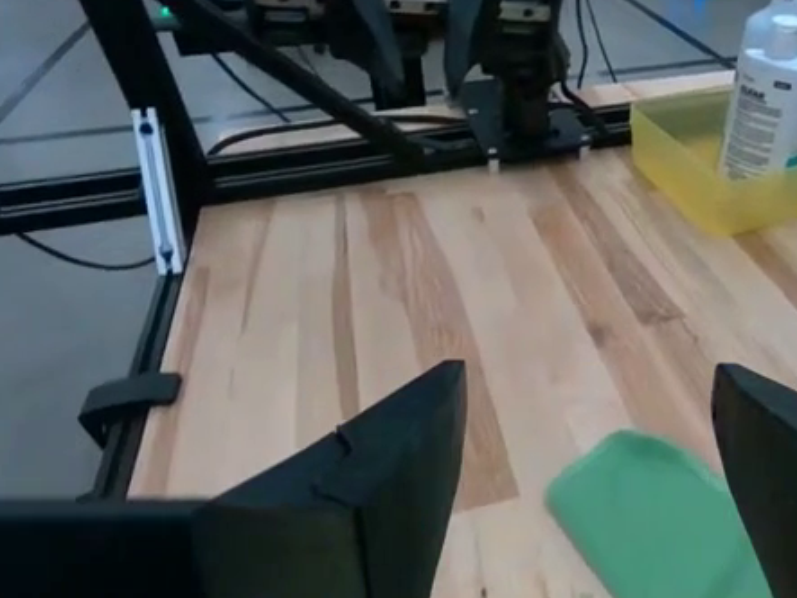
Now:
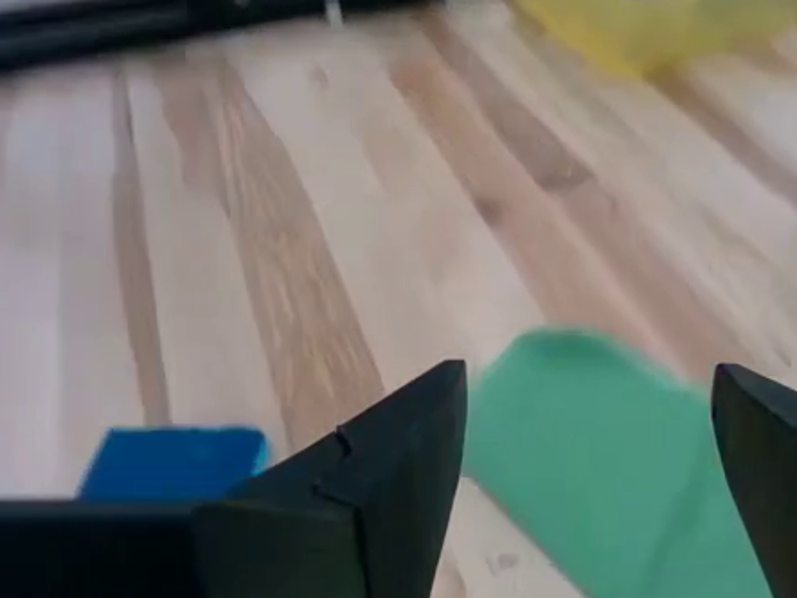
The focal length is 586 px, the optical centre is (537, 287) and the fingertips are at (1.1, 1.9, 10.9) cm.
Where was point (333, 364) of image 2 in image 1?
[475, 438]
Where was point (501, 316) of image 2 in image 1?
[598, 416]
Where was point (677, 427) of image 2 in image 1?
[723, 519]
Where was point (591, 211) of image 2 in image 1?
[676, 344]
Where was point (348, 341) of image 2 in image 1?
[487, 423]
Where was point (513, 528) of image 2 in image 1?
[593, 576]
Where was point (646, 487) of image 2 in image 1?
[694, 560]
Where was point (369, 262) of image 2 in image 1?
[505, 363]
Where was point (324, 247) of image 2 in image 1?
[474, 347]
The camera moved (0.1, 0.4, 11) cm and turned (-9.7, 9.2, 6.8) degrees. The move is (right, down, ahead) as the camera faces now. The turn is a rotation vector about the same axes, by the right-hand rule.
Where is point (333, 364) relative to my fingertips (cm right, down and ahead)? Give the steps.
Same point in image 1: (475, 438)
Lens distortion: small
With the camera's turn undone = (475, 438) rotated by (9.7, -9.2, -6.8) degrees = (393, 350)
Shift in x = 393 - 333 = 60 px
Pixels from centre = 393 - 537 = -144 px
Depth = (focal length * move right - pixels from centre * move ahead) / shift = (586 * 0.1 - (-144) * 11) / 60 = (58.6 - (-1584)) / 60 = 1642.6 / 60 = 27.4 cm
Right of the camera = (x - centre x) * depth / focal length = (333 - 537) * 27.4 / 586 = -9.5 cm
Down from the camera = (y - centre y) * depth / focal length = (364 - 287) * 27.4 / 586 = 3.6 cm
From the fingertips = (right, down, depth) - fingertips = (-9.5, 3.6, 27.4) - (1.1, 1.9, 10.9) = (-10.6, 1.7, 16.5) cm
Between the fingers? no
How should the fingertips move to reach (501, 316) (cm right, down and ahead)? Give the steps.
Same point in image 1: (598, 416)
Lens distortion: small
With the camera's turn undone = (598, 416) rotated by (9.7, -9.2, -6.8) degrees = (512, 312)
Shift in x = 512 - 501 = 11 px
Pixels from centre = 512 - 537 = -25 px
Depth = (focal length * move right - pixels from centre * move ahead) / shift = (586 * 0.1 - (-25) * 11) / 11 = (58.6 - (-275)) / 11 = 333.6 / 11 = 30.3 cm
Right of the camera = (x - centre x) * depth / focal length = (501 - 537) * 30.3 / 586 = -1.9 cm
Down from the camera = (y - centre y) * depth / focal length = (316 - 287) * 30.3 / 586 = 1.5 cm
From the fingertips = (right, down, depth) - fingertips = (-1.9, 1.5, 30.3) - (1.1, 1.9, 10.9) = (-3.0, -0.4, 19.4) cm
Between the fingers? no
